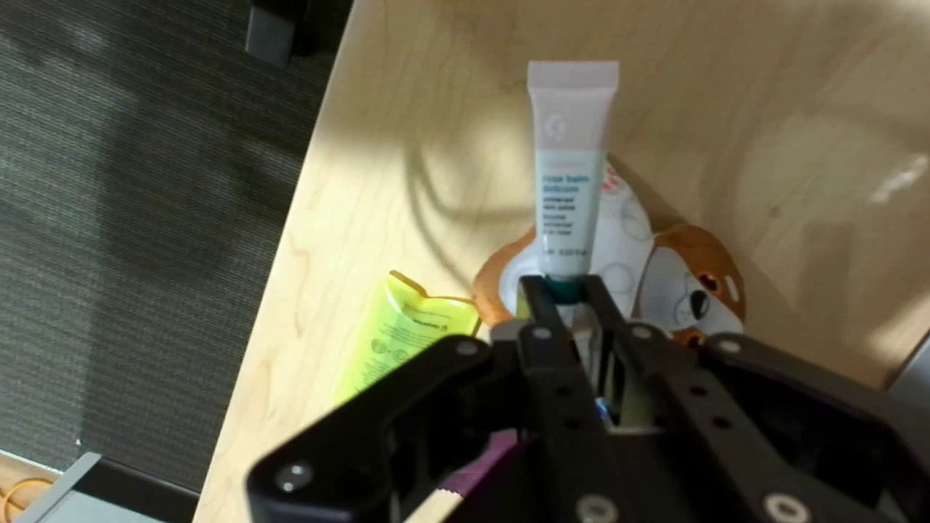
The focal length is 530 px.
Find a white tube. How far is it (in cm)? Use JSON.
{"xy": [570, 167], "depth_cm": 14.1}
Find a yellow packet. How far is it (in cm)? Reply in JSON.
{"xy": [407, 334], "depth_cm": 29.6}
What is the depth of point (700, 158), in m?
0.273
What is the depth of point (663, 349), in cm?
12.3
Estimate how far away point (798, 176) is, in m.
0.273
